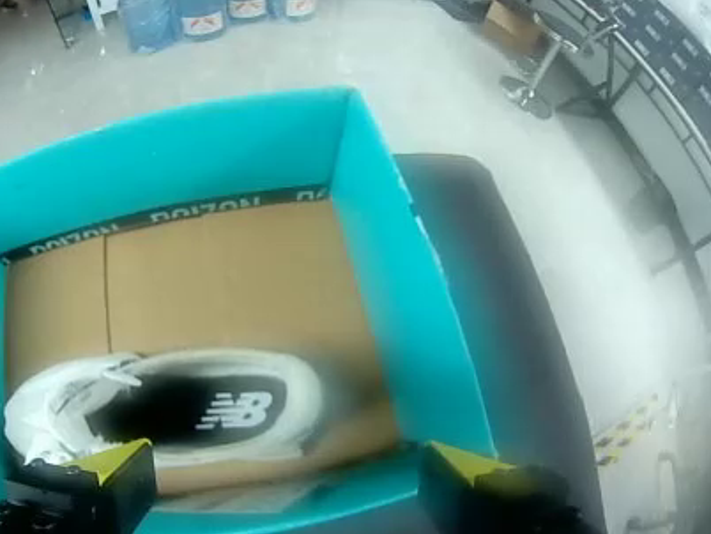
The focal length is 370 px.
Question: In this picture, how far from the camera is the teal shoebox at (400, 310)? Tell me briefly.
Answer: 0.284 metres or so.

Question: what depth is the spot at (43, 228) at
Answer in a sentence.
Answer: Its depth is about 0.282 metres.

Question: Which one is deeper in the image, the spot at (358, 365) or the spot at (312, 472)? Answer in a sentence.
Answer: I'd go with the spot at (358, 365).

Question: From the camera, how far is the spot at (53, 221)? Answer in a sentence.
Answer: It's 0.282 metres away.

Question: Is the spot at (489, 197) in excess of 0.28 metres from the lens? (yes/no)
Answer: Yes.

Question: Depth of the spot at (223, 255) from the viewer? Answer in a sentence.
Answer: The depth is 0.356 metres.

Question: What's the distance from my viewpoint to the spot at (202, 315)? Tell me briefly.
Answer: About 0.328 metres from the camera.

